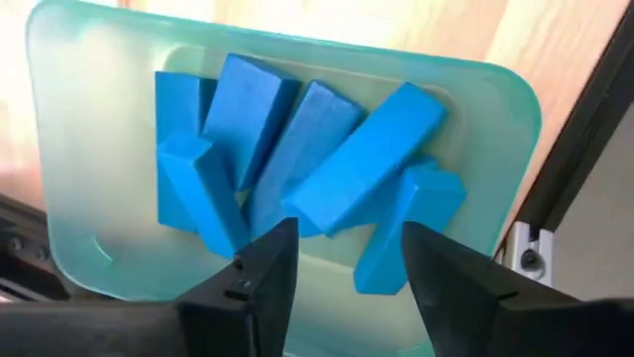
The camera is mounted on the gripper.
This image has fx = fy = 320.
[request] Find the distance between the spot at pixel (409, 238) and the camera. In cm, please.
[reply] 9.7
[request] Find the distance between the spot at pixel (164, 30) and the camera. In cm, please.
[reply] 17.9
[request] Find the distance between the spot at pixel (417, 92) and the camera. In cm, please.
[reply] 14.5
